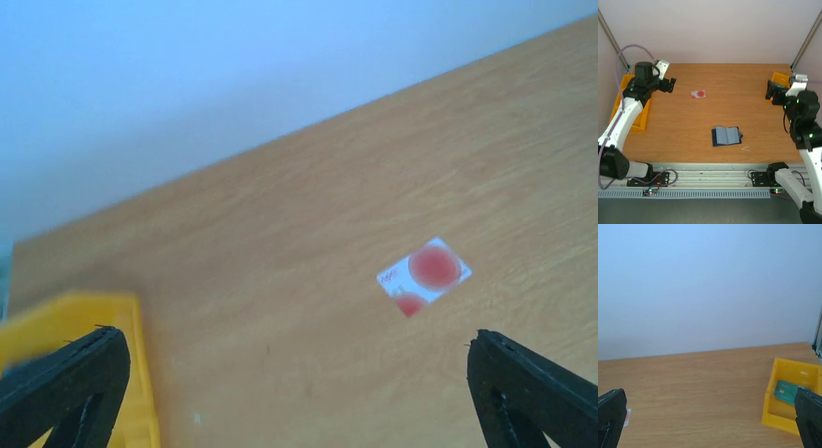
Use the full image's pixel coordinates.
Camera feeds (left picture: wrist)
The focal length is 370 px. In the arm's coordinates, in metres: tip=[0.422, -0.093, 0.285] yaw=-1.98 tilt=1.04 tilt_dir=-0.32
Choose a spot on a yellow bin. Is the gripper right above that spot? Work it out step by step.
Yellow bin: pixel (74, 317)
Where the gripper would land: (342, 428)
Gap right in the picture ~ -0.262 m
Gap up in the picture ~ 0.092 m
Picture right, in the arm's axes = (cos(yaw), sin(yaw)) = (cos(-1.98), sin(-1.98)) = (-0.398, -0.917)
Picture up, in the arm's axes = (-sin(yaw), cos(yaw)) = (0.917, -0.398)
Move = gap right * picture right + gap up * picture up = -0.262 * (-0.398, -0.917) + 0.092 * (0.917, -0.398) = (0.189, 0.204) m
New position = tip + move = (0.422, -0.093) + (0.189, 0.204) = (0.611, 0.111) m
Distance to move = sqrt(0.189**2 + 0.204**2) = 0.278 m
Lined up (within 0.02 m)? 0.278 >= 0.02, so no
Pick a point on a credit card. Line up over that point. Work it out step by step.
Credit card: pixel (425, 276)
Where the gripper would land: (342, 428)
Gap right in the picture ~ 0.094 m
Gap up in the picture ~ 0.140 m
Picture right, in the arm's axes = (cos(yaw), sin(yaw)) = (cos(-1.98), sin(-1.98)) = (-0.398, -0.917)
Picture up, in the arm's axes = (-sin(yaw), cos(yaw)) = (0.917, -0.398)
Move = gap right * picture right + gap up * picture up = 0.094 * (-0.398, -0.917) + 0.140 * (0.917, -0.398) = (0.091, -0.142) m
New position = tip + move = (0.422, -0.093) + (0.091, -0.142) = (0.513, -0.235) m
Distance to move = sqrt(0.091**2 + (-0.142)**2) = 0.169 m
Lined up already (within 0.02 m)? 0.169 >= 0.02, so no
